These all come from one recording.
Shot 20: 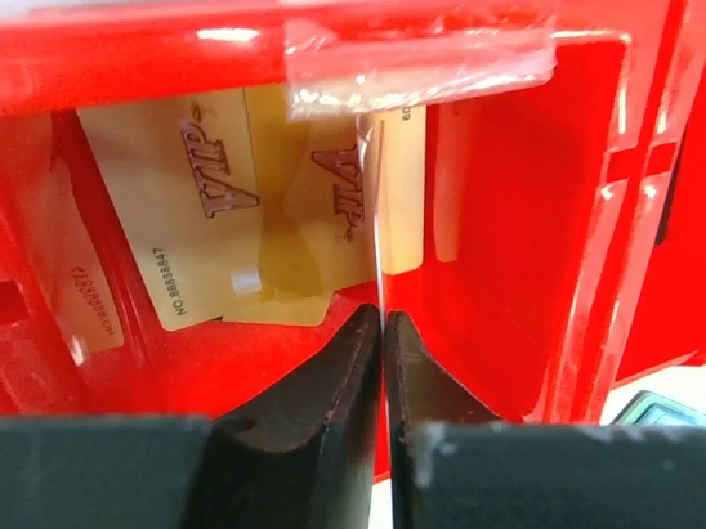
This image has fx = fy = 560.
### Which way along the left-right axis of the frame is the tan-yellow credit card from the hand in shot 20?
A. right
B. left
B

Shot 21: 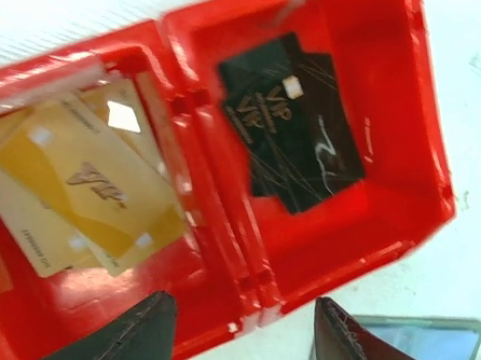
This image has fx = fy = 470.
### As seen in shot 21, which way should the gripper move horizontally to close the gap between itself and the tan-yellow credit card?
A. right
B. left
B

